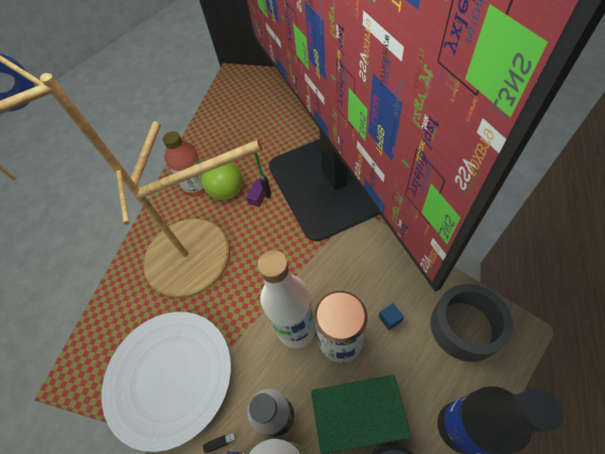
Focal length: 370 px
From where the picture was taken, the point at 355,14 is about 34 centimetres away.
Seen from the camera, the point at 73,320 lies at a depth of 155 centimetres.
When the point at 317,409 and the bottle seen at 497,420 are compared by distance to the camera, the closer is the bottle seen at 497,420.
The monitor seen at 415,108 is at a depth of 31 centimetres.
Relative to the camera, the point at 572,141 sits at a depth of 90 centimetres.
The point at 219,369 is at a depth of 53 centimetres.
The distance from the bottle seen at 497,420 to the monitor seen at 415,108 is 29 centimetres.
